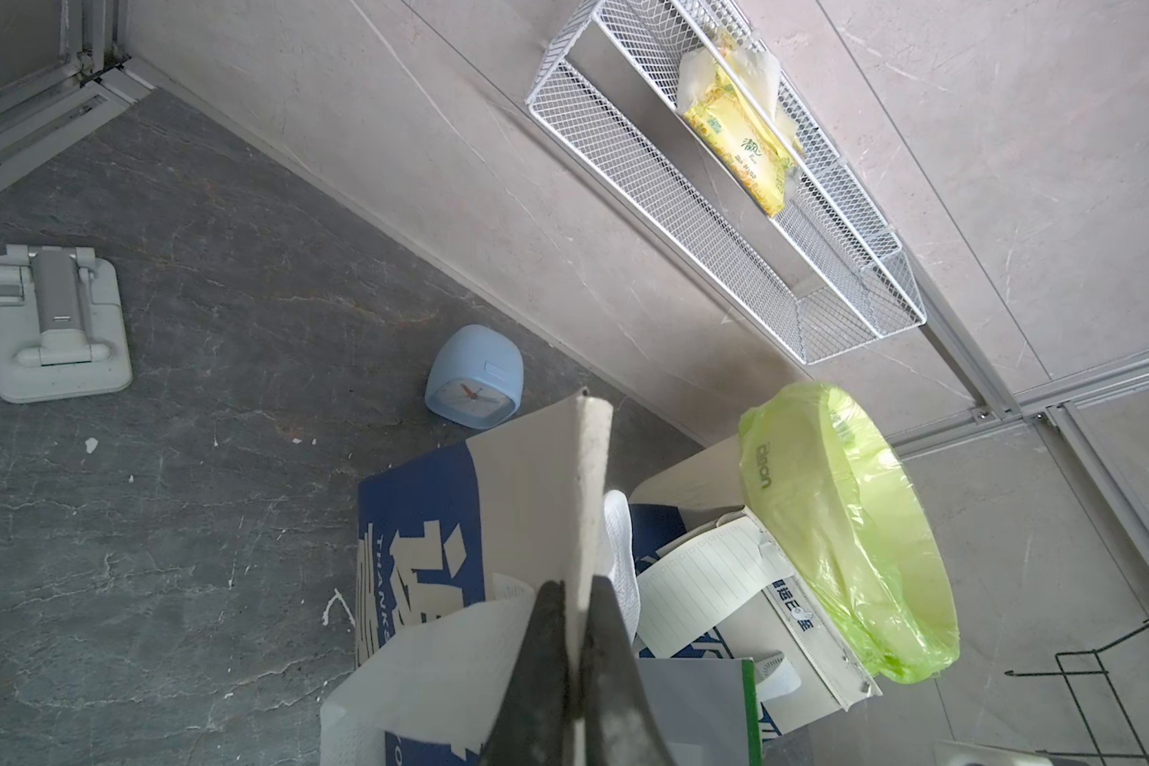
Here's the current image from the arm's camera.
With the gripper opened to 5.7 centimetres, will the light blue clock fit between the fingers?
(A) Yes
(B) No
(B)
